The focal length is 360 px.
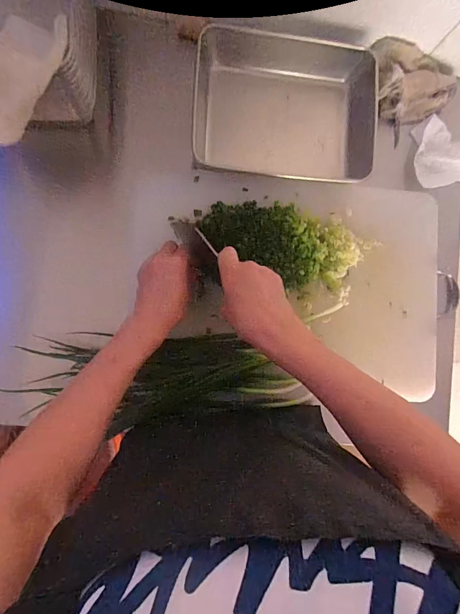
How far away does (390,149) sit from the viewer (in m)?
0.574

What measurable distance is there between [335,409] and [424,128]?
18.76 inches

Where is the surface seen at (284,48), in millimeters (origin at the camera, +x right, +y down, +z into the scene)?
(81, -380, 527)

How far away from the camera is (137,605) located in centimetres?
14.5

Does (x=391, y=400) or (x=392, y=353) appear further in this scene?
(x=392, y=353)

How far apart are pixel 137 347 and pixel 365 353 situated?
33.7cm

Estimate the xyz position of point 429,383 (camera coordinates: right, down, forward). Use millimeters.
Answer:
(300, 115, 537)

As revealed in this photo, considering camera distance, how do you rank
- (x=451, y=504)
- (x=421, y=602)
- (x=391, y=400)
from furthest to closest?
(x=391, y=400) → (x=451, y=504) → (x=421, y=602)

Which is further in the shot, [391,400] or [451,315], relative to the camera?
[451,315]

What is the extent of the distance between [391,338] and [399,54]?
1.352ft

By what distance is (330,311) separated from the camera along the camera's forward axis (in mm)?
505

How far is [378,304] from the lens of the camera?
20.99 inches

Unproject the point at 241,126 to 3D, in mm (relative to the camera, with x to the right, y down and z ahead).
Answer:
(18, -271, 536)

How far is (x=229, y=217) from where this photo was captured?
49.2 cm

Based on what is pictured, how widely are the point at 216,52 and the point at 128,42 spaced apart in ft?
0.424

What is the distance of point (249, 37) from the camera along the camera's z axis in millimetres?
518

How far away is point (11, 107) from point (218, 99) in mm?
274

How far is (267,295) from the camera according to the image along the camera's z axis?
0.378 m

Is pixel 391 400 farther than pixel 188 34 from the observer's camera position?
No

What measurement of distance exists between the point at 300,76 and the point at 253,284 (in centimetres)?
36.8

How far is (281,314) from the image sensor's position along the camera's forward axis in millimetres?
370

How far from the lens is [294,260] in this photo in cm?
49.9

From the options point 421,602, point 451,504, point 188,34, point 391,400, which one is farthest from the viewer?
point 188,34
